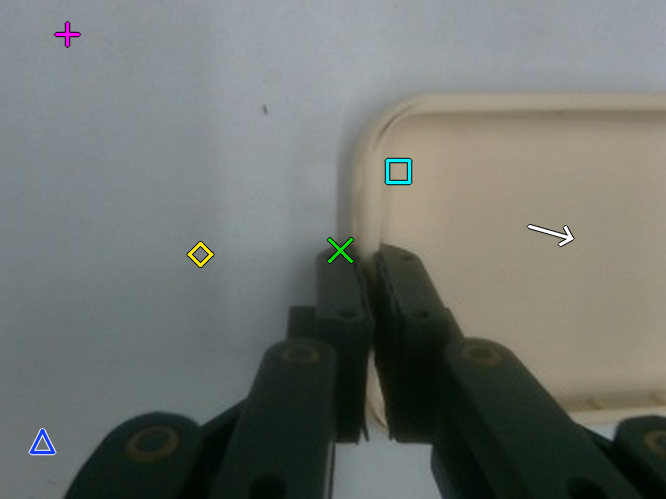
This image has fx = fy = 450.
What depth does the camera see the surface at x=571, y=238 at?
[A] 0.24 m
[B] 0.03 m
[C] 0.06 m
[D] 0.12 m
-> D
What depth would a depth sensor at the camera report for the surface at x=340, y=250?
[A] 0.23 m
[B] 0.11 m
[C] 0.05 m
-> B
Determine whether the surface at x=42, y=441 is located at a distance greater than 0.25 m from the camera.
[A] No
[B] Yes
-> A
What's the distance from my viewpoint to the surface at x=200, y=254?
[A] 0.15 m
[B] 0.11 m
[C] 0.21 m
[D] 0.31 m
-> B
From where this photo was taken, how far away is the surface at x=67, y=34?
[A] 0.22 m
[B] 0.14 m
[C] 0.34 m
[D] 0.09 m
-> D
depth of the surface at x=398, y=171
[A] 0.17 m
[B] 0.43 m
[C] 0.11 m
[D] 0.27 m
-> C
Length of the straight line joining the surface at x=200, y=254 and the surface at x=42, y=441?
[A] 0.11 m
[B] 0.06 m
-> B
